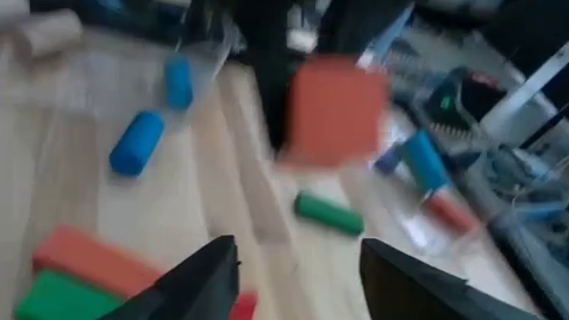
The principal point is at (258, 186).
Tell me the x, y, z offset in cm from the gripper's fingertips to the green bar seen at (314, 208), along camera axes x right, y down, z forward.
(3.9, 0.4, 27.5)
